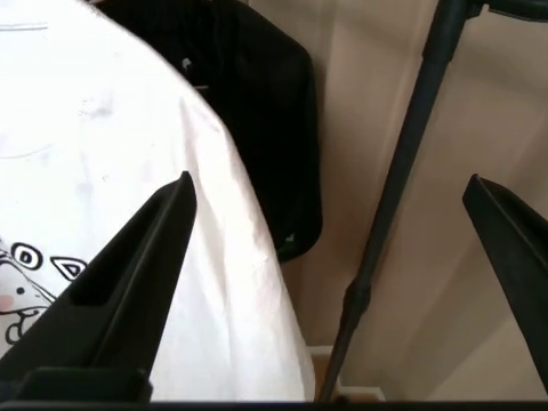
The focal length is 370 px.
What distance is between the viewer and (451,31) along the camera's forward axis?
0.24 meters

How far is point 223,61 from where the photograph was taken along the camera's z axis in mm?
529

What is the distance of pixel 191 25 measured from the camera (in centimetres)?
49.5

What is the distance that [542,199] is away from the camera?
0.47 m
